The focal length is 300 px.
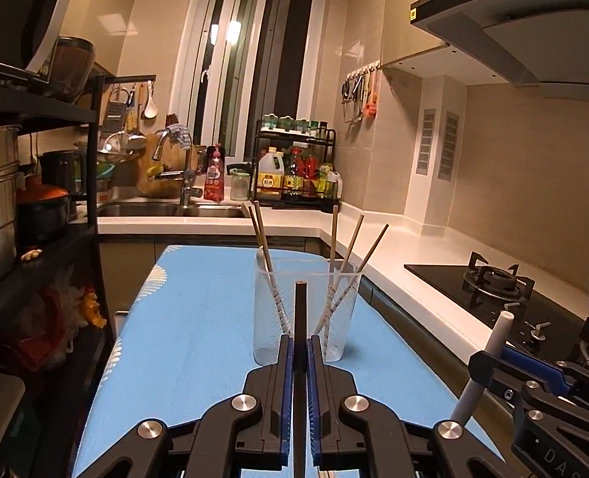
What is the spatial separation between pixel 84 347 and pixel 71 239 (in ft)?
1.204

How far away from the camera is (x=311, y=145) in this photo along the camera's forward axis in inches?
59.96

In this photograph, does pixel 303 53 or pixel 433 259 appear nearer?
pixel 433 259

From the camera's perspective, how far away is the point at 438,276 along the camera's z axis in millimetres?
712

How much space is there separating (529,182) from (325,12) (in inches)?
56.02

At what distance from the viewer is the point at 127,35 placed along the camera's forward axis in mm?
1132

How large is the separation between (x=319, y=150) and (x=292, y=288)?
4.165 ft

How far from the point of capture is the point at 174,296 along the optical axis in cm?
57.9

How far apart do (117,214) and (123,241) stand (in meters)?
0.435

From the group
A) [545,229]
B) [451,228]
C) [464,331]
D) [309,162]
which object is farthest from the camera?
[309,162]

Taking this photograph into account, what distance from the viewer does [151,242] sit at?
94.3cm

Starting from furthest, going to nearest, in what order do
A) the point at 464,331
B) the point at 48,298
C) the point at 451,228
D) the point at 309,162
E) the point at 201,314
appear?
the point at 309,162 > the point at 451,228 > the point at 48,298 > the point at 201,314 > the point at 464,331

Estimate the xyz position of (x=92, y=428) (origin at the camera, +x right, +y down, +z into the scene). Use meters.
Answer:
(-0.238, 0.210, 0.239)

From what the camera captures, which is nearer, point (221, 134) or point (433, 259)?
point (433, 259)

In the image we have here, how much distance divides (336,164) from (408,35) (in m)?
0.760

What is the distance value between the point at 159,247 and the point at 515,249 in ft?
4.055

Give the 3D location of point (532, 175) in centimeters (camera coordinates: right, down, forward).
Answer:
(80.7, -24.1, 78.2)

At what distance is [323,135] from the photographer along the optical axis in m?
1.490

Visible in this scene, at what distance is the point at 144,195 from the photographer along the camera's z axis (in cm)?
136.2

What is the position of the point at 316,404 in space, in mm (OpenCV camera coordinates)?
(6, 48, 79)

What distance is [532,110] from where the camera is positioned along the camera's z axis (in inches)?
29.54

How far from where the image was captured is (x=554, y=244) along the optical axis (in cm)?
70.5

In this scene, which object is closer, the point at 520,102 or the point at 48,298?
the point at 48,298
